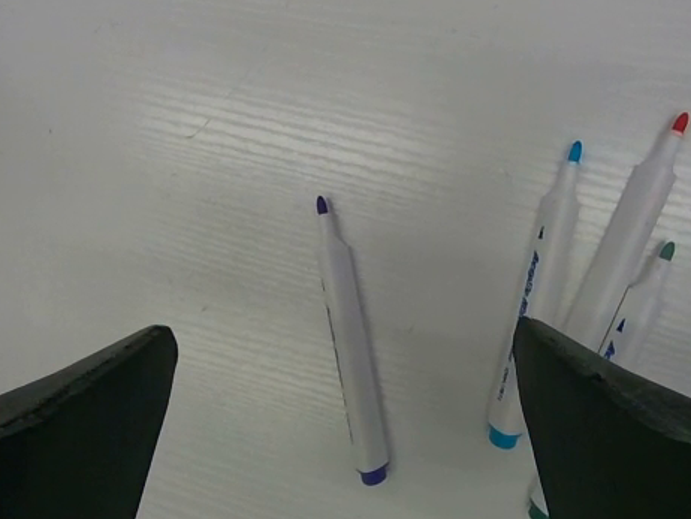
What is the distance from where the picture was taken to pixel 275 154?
232mm

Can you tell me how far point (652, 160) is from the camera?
7.75 inches

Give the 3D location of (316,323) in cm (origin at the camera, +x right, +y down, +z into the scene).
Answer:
(-1.1, 2.5, 23.4)

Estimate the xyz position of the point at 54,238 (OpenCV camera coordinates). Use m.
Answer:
(-0.126, -0.009, 0.259)

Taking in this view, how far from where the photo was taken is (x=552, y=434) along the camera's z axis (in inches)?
4.67

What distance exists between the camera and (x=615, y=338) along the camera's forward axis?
0.201 m

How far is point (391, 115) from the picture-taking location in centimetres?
22.0

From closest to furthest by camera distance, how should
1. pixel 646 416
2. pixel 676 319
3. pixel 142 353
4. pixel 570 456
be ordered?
pixel 646 416
pixel 570 456
pixel 142 353
pixel 676 319

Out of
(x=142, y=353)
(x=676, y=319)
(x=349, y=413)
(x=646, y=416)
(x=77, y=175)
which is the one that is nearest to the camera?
(x=646, y=416)

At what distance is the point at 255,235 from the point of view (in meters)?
0.237

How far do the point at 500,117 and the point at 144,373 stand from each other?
14.9 centimetres

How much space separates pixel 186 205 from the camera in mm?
243

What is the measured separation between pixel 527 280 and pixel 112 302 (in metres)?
0.171

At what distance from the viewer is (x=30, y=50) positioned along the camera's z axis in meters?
0.254

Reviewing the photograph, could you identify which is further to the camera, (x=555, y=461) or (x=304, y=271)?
(x=304, y=271)

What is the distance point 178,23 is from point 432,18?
102mm

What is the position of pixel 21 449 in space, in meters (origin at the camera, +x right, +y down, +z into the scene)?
(-0.046, 0.027, 0.085)

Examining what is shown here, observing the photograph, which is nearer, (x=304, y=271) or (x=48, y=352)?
(x=304, y=271)

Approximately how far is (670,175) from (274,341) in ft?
0.517

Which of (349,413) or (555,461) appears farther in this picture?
(349,413)

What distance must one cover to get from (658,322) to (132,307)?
206 millimetres

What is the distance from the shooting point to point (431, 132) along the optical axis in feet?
0.711

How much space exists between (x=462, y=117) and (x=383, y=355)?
9.4cm
